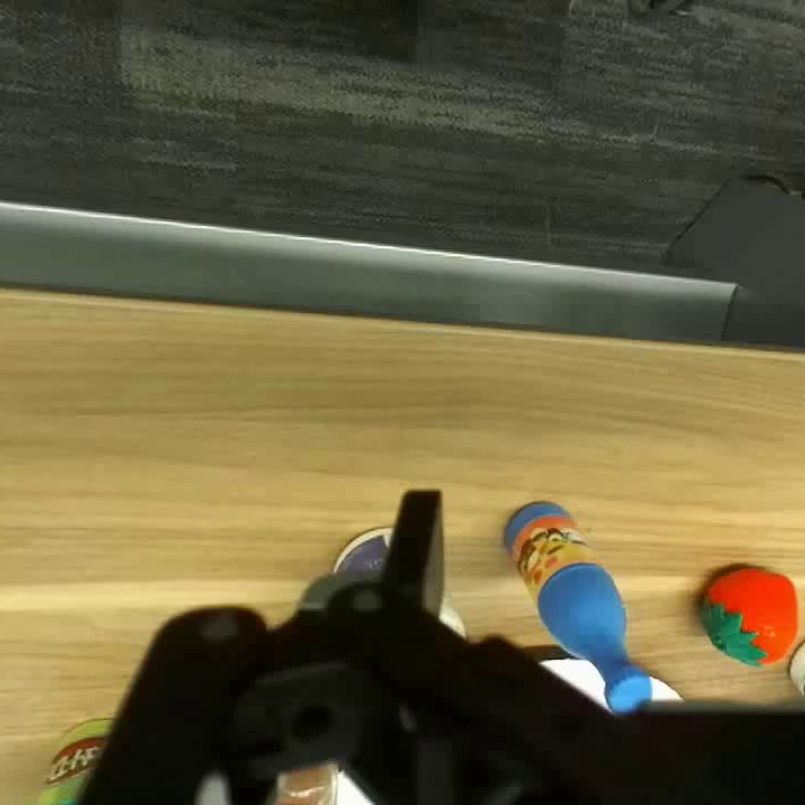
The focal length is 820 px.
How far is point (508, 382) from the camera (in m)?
0.344
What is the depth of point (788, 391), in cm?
38.7
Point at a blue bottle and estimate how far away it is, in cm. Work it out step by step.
Location: (564, 574)
Endpoints: (546, 625), (616, 588)
Size in pixels = sqrt((616 - 546)^2 + (625 - 588)^2) = 79 px
Actual size: about 3.1 cm
Distance = focal length * actual size / size in pixels = 820 * 3.1 / 79 = 32.2 cm
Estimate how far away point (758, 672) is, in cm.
46.2
